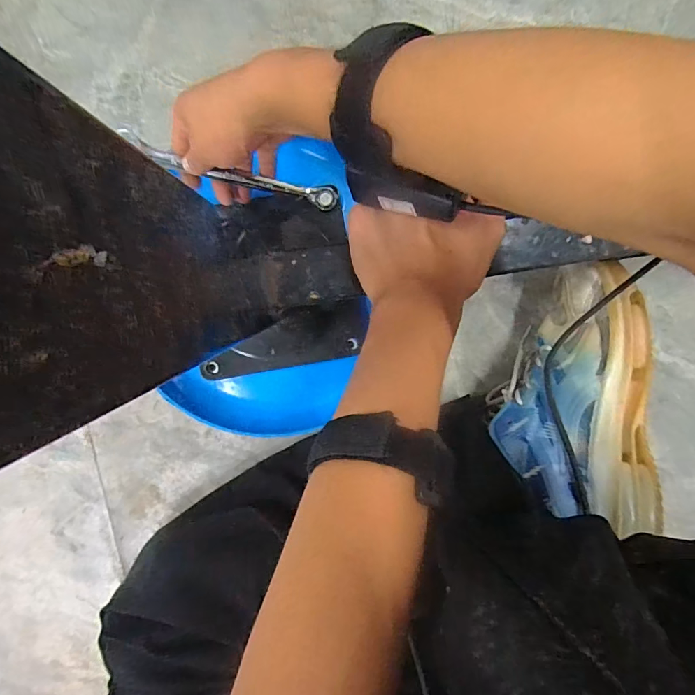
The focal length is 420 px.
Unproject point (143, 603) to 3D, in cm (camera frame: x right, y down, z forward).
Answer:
(-18.0, 22.6, 37.5)

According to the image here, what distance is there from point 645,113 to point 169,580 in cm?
45.3

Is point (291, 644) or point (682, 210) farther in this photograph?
point (291, 644)

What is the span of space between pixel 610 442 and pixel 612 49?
298mm

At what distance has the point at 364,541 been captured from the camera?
167 millimetres

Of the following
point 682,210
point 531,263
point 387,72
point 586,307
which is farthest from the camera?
point 586,307

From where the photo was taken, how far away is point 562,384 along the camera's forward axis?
0.352m

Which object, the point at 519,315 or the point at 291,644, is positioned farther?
the point at 519,315

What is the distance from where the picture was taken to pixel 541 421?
13.72 inches

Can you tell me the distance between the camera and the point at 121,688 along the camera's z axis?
14.12 inches

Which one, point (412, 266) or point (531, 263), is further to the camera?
point (531, 263)

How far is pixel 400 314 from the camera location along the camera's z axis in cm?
24.6

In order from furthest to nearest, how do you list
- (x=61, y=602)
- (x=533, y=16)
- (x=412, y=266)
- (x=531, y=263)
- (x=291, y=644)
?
(x=61, y=602), (x=533, y=16), (x=531, y=263), (x=412, y=266), (x=291, y=644)

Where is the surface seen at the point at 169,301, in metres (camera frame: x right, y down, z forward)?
(-0.047, -0.012, 0.112)

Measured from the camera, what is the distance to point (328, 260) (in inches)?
11.75

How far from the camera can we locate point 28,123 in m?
0.066

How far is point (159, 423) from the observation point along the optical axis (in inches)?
17.74

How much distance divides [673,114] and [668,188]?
0.75 inches

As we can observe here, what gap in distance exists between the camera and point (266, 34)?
397 mm

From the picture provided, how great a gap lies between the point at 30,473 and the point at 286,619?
439 millimetres

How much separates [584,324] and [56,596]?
0.630 meters

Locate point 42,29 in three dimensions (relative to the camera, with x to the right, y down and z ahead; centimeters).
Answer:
(-28.9, -30.2, 40.1)

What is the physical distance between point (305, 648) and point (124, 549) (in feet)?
1.394
